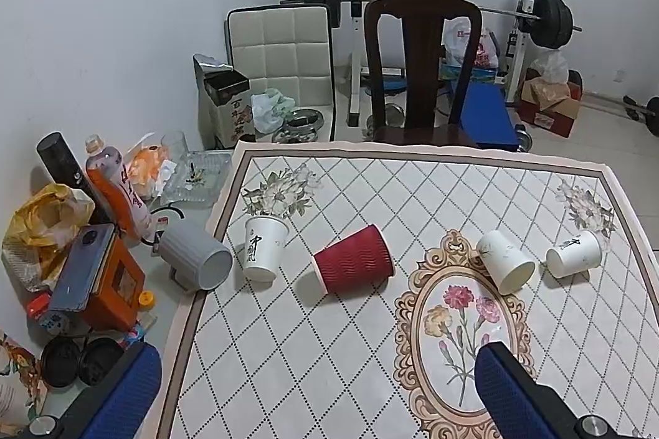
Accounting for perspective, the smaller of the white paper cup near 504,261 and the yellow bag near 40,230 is the white paper cup.
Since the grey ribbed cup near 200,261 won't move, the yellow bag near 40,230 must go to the right in the image to meet it.
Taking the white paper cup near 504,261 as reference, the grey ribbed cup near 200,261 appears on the left side in the photo.
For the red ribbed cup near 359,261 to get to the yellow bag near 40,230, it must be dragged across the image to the left.
